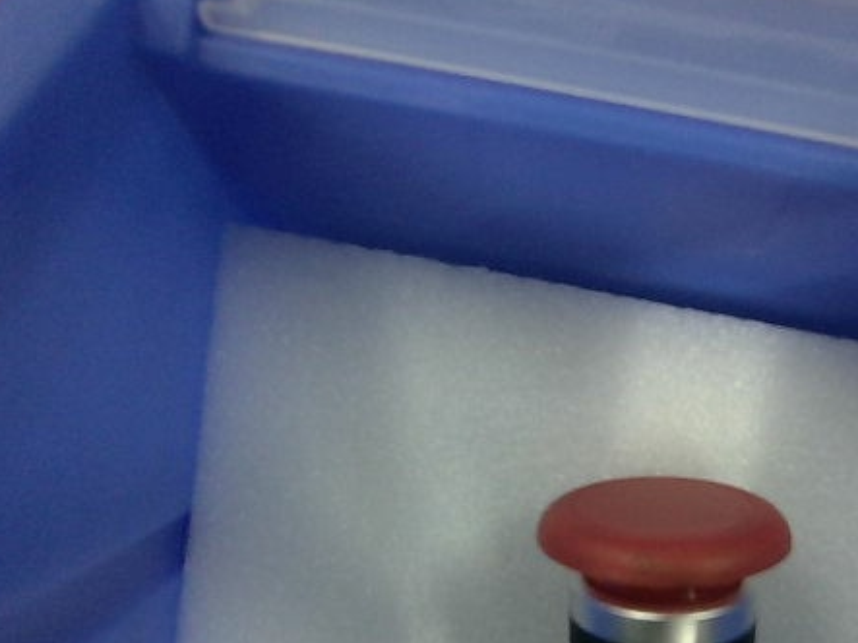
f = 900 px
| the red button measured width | 1.5 inches. |
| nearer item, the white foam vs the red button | The red button. |
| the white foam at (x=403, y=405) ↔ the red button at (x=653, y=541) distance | 2.2 inches. |
